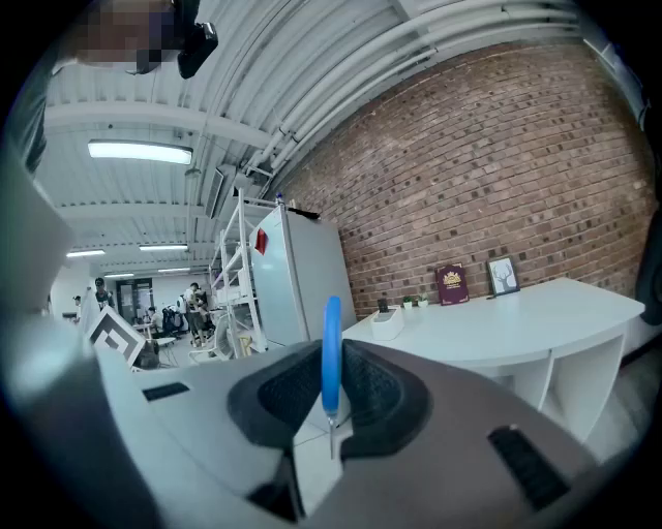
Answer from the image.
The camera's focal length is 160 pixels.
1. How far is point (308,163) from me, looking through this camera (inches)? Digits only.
64.6
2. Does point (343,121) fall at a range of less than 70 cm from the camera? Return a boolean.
false
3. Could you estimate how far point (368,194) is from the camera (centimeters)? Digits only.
117.1
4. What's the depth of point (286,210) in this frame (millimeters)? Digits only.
936
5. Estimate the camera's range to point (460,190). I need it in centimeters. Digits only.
74.3
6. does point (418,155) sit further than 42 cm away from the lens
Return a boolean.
true
